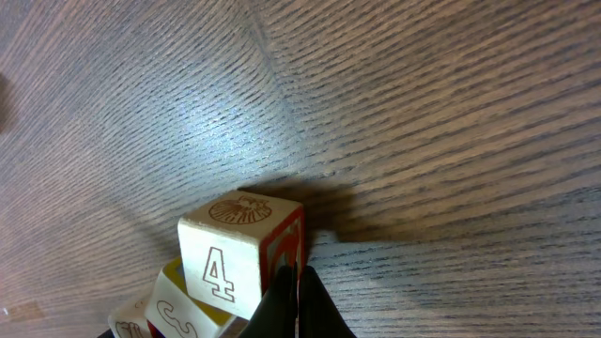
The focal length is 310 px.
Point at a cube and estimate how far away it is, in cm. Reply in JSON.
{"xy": [242, 231], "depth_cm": 8.7}
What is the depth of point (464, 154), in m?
0.080
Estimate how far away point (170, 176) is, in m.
0.133
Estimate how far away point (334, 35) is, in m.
0.086
